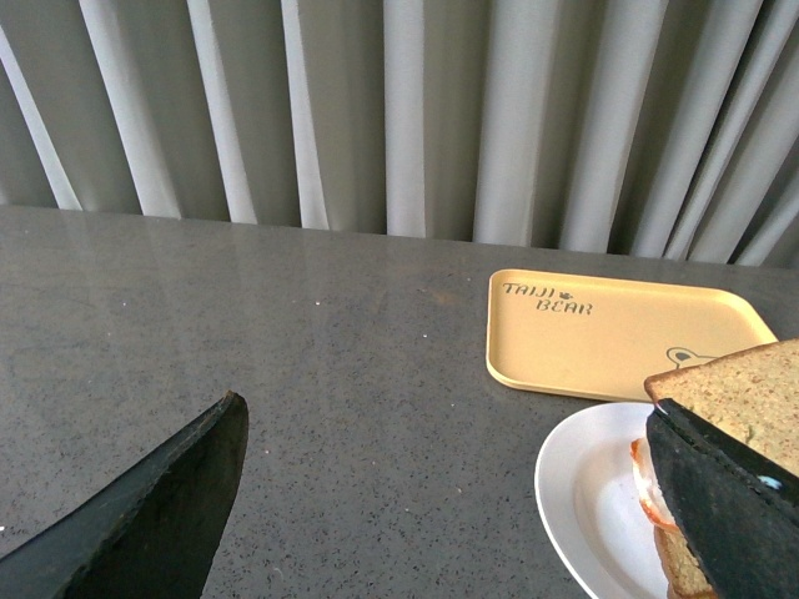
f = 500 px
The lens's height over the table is 12.3 inches.
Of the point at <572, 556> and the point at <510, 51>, the point at <572, 556> is lower.
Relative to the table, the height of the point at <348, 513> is 0.0 inches.
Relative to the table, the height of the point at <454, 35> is 10.7 inches.
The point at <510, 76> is 9.1 inches above the table.
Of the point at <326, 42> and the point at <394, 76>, the point at <326, 42> is higher.
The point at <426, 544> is 0.0 inches above the table.
